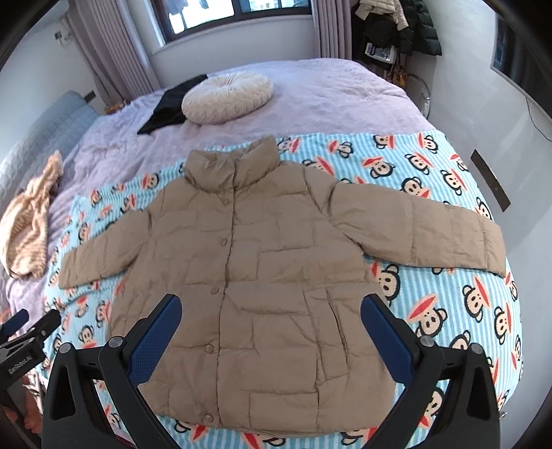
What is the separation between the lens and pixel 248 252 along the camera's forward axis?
1.287 ft

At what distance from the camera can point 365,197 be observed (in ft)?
1.32

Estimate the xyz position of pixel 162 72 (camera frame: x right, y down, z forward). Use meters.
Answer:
(-0.988, -1.490, 1.310)

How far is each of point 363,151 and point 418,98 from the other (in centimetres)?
148.1

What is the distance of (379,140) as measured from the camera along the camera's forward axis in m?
0.50

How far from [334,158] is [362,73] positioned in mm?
728

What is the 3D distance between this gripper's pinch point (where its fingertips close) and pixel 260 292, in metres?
0.22

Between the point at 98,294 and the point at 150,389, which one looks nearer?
the point at 150,389

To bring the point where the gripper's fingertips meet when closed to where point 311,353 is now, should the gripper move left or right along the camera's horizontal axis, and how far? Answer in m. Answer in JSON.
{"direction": "right", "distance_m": 0.059}

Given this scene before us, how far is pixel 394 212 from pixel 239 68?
129.1cm

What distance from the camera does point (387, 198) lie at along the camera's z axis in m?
0.39

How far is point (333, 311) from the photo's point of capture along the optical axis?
0.31m

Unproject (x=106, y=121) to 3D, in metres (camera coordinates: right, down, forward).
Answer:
(-1.125, -0.782, 0.966)

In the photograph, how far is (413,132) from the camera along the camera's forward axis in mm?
493

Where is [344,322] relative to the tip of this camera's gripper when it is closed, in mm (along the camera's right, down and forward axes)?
(112, 96, 164)

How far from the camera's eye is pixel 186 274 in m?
0.39

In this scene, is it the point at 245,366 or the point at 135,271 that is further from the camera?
the point at 135,271

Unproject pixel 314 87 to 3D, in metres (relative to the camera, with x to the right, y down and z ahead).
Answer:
(0.188, -0.634, 0.732)

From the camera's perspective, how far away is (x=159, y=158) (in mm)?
657

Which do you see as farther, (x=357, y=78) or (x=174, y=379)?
(x=357, y=78)

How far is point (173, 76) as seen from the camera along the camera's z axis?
1373 millimetres

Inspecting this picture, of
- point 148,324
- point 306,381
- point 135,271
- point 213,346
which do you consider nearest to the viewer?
point 148,324

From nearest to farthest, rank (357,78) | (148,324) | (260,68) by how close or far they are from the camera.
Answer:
(148,324), (357,78), (260,68)

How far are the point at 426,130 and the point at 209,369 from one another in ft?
2.75

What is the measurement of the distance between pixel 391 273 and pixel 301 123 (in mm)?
512

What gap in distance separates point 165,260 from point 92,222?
0.42 metres

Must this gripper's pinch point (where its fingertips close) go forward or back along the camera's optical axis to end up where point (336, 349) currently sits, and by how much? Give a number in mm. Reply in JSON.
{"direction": "forward", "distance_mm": 143}
